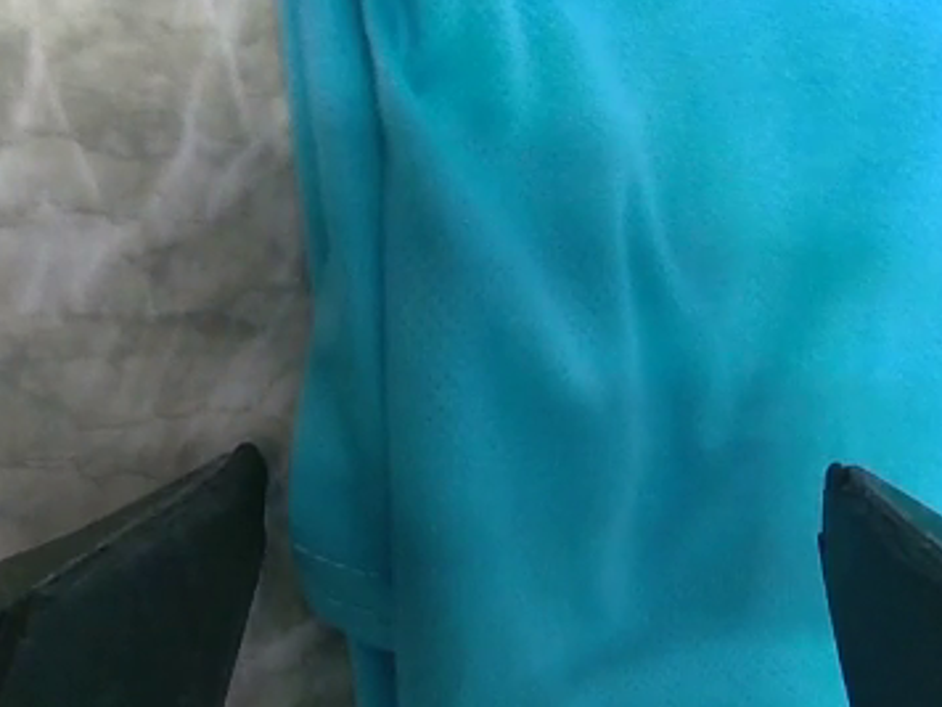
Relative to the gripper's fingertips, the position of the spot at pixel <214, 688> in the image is lower.
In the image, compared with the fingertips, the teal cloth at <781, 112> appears higher.
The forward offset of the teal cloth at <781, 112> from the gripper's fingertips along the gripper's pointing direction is 5.8 centimeters.
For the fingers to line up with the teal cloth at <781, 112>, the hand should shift 3.8 centimeters to the right.
